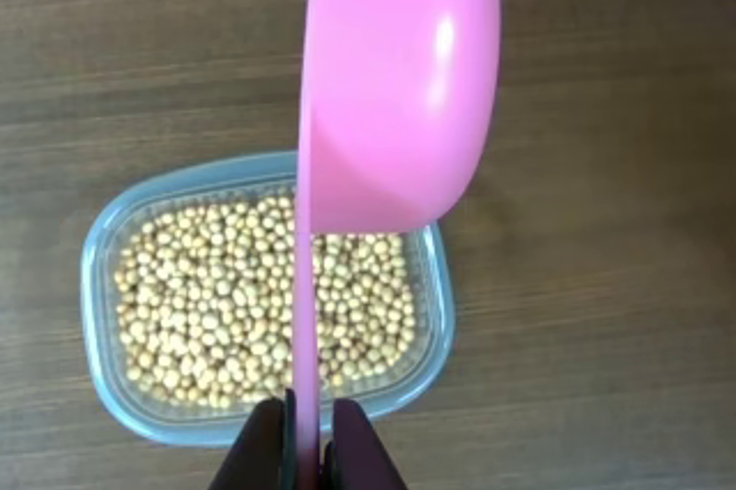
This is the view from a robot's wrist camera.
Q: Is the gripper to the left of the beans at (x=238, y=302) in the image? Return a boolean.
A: False
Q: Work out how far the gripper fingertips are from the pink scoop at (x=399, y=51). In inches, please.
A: 2.2 in
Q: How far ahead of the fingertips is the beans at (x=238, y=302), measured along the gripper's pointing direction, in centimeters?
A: 21.3 cm
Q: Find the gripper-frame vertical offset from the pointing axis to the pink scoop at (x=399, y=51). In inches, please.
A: Up by 1.6 in
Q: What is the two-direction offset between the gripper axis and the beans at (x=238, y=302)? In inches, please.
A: Left by 1.4 in; down by 5.1 in
